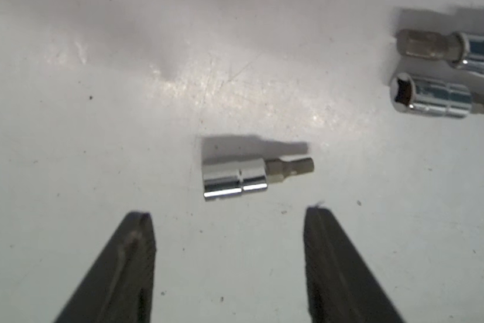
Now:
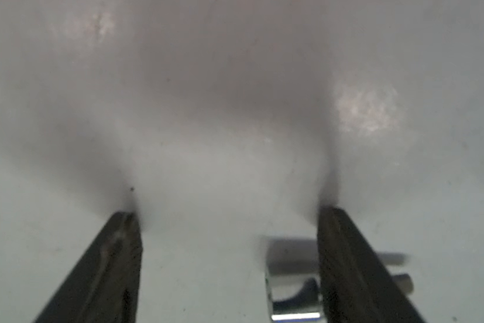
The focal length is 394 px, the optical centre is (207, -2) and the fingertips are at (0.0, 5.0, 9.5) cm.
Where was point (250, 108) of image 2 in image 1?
[172, 19]
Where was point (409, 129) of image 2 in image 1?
[289, 29]
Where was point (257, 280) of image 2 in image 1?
[197, 178]
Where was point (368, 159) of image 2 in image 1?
[265, 57]
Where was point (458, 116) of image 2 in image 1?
[320, 15]
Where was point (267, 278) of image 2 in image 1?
[203, 173]
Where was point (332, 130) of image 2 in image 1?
[235, 35]
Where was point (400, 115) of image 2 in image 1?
[280, 17]
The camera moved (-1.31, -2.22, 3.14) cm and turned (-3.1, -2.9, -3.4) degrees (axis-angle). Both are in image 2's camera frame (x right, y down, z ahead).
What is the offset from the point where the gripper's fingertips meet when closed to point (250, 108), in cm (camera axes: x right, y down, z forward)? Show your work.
Match in image 1: (172, 19)
Lens distortion: small
Without the rotation = (172, 19) rotated by (3.1, 2.9, 3.4) degrees = (192, -4)
Shift in y = -4 - 108 = -112 px
Pixels from centre = -4 - (-2) = -2 px
Depth = (focal length * move down - pixels from centre * move ahead) / shift = (394 * (-2.22) - (-2) * 3.14) / (-112) = (-874.68 - (-6.28)) / (-112) = -868.4 / (-112) = 7.8 cm
Right of the camera ~ 0.8 cm
Down from the camera ~ 2.0 cm
From the fingertips = (right, down, depth) - fingertips = (0.8, 2.0, 7.8) - (0.0, 5.0, 9.5) = (0.8, -3.0, -1.7) cm
Between the fingers? no
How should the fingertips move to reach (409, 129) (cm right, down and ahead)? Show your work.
Match in image 1: (289, 29)
Lens distortion: small
Without the rotation = (289, 29) rotated by (3.1, 2.9, 3.4) degrees = (308, 13)
Shift in y = 13 - 129 = -116 px
Pixels from centre = 13 - (-2) = 15 px
Depth = (focal length * move down - pixels from centre * move ahead) / shift = (394 * (-2.22) - 15 * 3.14) / (-116) = (-874.68 - 47.1) / (-116) = -921.78 / (-116) = 7.9 cm
Right of the camera = (x - centre x) * depth / focal length = (409 - 207) * 7.9 / 394 = 4.1 cm
Down from the camera = (y - centre y) * depth / focal length = (129 - (-2)) * 7.9 / 394 = 2.6 cm
From the fingertips = (right, down, depth) - fingertips = (4.1, 2.6, 7.9) - (0.0, 5.0, 9.5) = (4.1, -2.4, -1.6) cm
Between the fingers? no
